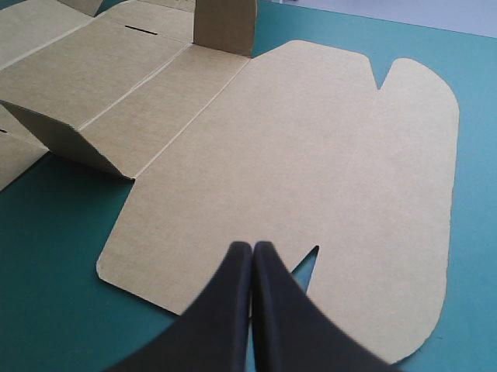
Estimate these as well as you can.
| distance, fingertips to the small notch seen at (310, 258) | 8 in |
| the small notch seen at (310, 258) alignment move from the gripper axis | right by 2 in and down by 4 in |
